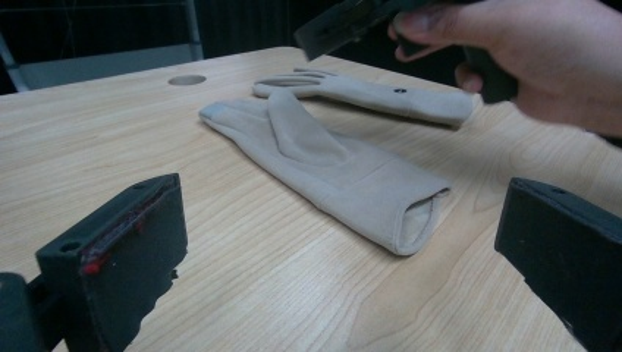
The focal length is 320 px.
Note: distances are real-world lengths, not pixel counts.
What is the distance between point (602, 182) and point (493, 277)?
0.154 m

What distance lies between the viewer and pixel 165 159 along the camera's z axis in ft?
0.845

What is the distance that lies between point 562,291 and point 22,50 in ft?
5.553

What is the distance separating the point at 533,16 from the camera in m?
0.164

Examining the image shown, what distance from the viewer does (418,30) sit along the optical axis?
0.629 ft

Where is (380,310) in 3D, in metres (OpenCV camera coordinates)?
(0.032, 0.062, 0.147)

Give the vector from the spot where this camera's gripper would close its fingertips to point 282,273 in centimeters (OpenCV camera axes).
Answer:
(-2.4, 4.3, 5.0)

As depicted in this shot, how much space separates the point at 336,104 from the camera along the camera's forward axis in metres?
0.366

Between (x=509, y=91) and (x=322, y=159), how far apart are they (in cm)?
13.8

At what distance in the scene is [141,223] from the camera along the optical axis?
0.231 ft

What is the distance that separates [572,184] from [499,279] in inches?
5.23

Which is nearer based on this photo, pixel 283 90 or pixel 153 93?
pixel 283 90

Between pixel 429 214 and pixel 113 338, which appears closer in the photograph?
pixel 113 338

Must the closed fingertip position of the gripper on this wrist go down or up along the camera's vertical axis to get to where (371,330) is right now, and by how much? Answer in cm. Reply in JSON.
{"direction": "down", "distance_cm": 6.0}

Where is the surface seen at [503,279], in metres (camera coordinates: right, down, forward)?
(0.099, 0.053, 0.162)

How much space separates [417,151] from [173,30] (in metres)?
1.676

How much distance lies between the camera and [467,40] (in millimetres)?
184

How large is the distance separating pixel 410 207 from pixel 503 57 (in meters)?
0.104

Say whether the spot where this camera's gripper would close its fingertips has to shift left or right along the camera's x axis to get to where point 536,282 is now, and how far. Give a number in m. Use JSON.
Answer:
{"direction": "right", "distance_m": 0.046}

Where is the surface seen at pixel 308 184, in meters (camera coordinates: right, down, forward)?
(-0.002, 0.006, 0.230)

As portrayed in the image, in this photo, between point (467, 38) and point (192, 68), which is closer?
point (467, 38)

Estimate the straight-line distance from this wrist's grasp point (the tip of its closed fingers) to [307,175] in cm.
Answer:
12.5

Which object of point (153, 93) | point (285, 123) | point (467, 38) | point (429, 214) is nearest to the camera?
point (467, 38)

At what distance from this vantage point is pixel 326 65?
51.1 centimetres

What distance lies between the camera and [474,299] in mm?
152

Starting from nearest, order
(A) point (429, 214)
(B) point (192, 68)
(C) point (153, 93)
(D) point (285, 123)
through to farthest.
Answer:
(A) point (429, 214) < (D) point (285, 123) < (C) point (153, 93) < (B) point (192, 68)

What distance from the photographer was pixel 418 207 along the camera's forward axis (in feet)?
0.696
